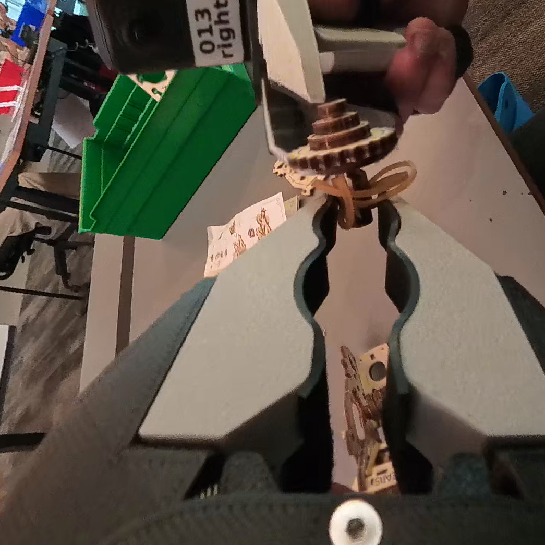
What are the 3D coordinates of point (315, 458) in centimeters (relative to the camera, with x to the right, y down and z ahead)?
(3.6, 12.6, 30.3)

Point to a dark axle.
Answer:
(354, 209)

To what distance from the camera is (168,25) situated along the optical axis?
9.31 inches

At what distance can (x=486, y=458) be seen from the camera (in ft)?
0.192

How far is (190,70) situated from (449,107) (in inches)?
11.42

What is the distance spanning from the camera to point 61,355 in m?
3.511

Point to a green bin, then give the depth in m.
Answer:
[162,155], 0.538 m

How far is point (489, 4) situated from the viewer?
1.031m

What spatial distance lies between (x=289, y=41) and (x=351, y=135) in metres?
0.044

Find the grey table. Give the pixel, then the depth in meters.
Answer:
(465, 187), 0.260 meters

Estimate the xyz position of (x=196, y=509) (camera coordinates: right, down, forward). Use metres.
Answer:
(-0.008, 0.028, 0.057)

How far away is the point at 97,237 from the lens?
0.932 meters

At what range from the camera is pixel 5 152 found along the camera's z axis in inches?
93.29

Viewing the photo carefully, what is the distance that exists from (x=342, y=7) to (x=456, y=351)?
0.526 feet

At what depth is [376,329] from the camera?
30.3 centimetres

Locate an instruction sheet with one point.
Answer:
(246,233)

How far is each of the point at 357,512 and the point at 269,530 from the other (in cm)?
1.0

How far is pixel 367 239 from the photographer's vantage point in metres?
0.327
